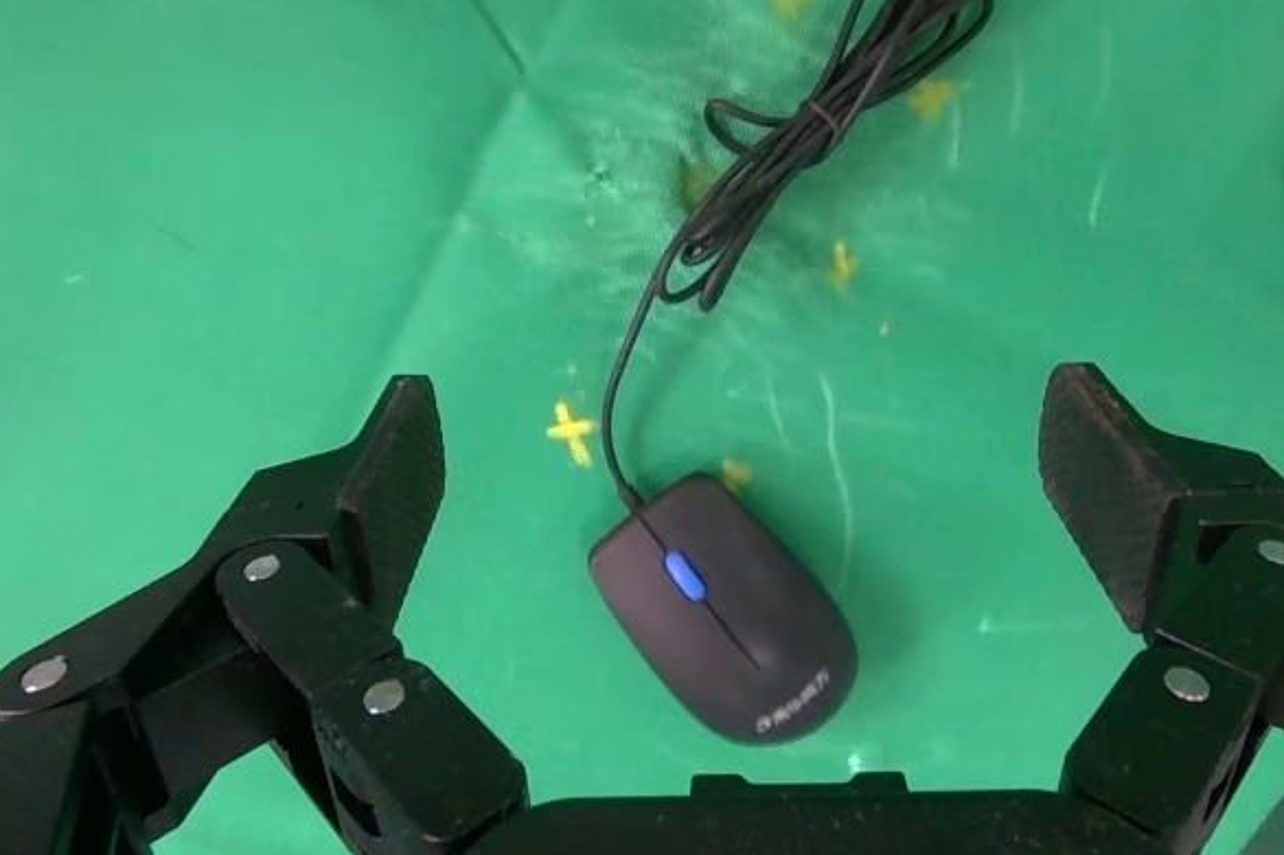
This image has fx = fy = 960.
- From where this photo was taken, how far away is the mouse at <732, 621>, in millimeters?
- 311 millimeters
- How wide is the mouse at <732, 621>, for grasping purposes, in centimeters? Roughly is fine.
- 6 centimeters
